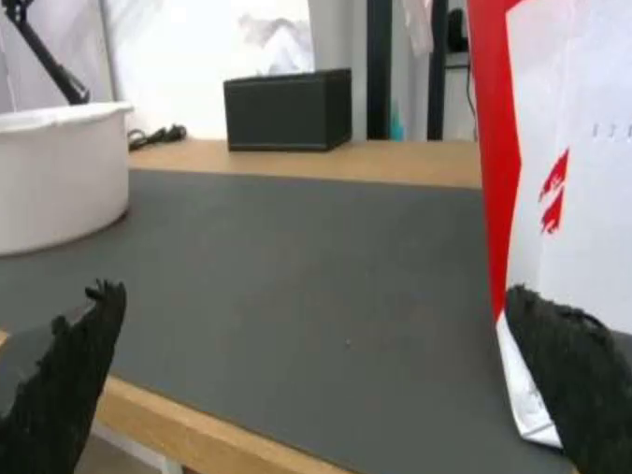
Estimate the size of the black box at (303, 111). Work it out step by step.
True size ≈ 22.7 cm
Opposite edges: (226, 118), (351, 108)
Size in the image = √((351 - 226)² + (118 - 108)²) = 125 px
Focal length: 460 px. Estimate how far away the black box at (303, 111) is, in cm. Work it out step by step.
Distance from the camera = focal length × true size / size in the image = 460 × 22.7 / 125 = 83.5 cm
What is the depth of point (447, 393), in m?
0.244
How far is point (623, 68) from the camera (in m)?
0.163
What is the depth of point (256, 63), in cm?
85.1
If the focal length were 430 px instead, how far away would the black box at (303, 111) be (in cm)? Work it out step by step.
Distance from the camera = focal length × true size / size in the image = 430 × 22.7 / 125 = 78.1 cm
